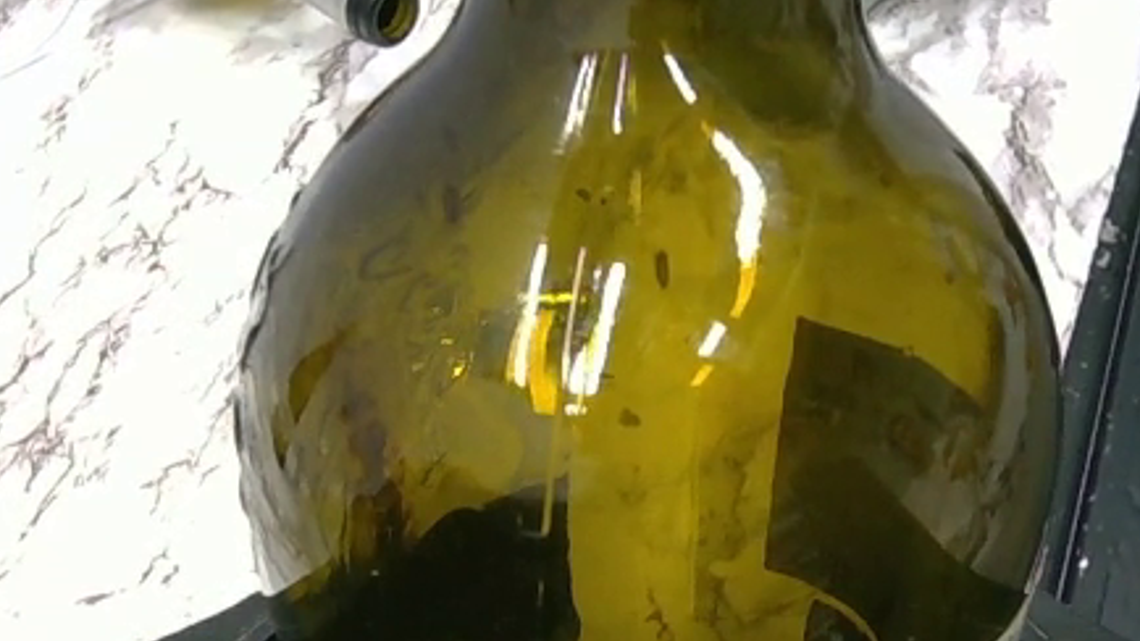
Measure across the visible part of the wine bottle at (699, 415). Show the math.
Physical span ≈ 7.0 cm
Edges: (237, 415), (1057, 415)
Apparent span = 1057 - 237 = 820 px
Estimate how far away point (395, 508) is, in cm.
7.4
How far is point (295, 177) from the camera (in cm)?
39.5
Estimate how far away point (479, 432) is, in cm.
7.0
